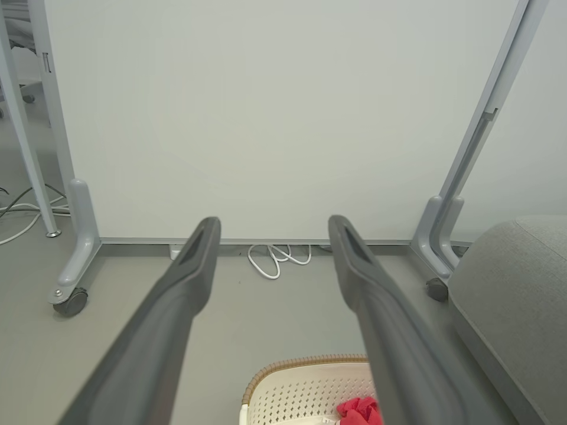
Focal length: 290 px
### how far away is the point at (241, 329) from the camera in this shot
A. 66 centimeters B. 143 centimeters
A.

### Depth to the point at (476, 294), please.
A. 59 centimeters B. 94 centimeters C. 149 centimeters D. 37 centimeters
A.

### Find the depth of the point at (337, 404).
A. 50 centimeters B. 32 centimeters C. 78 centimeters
A.

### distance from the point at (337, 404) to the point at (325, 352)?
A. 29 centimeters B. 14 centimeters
B.

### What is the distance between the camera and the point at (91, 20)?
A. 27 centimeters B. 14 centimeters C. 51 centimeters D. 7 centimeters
C.

